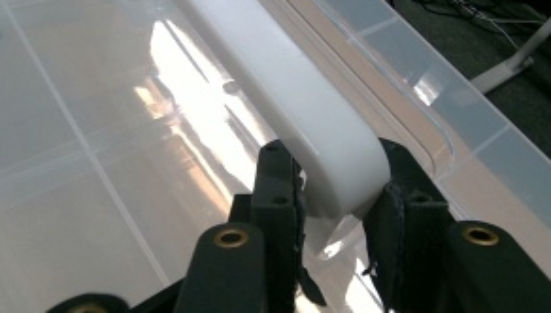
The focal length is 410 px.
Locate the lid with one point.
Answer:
[38,104]

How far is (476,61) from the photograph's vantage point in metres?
1.502

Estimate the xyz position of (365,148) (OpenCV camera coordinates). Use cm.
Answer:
(2.0, -0.2, 9.0)

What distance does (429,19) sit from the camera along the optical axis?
5.152ft

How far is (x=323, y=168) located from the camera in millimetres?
87

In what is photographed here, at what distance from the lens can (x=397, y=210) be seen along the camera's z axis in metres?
0.078

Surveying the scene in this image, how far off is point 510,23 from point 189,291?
6.456 ft

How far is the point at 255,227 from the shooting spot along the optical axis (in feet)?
0.240

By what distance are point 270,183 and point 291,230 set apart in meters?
0.012

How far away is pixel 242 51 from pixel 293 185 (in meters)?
0.036

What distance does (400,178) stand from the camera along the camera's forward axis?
0.087 metres

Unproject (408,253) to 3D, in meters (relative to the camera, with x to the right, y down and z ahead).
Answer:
(0.025, 0.018, 0.077)

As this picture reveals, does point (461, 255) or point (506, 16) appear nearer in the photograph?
point (461, 255)

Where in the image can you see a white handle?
(274,74)

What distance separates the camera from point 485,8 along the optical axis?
1688mm

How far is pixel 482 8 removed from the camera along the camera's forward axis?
168.2cm

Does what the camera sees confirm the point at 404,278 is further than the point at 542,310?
Yes

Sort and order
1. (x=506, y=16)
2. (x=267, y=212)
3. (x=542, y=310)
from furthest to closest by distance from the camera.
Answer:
(x=506, y=16) > (x=267, y=212) > (x=542, y=310)

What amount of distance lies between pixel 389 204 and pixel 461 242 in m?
0.017
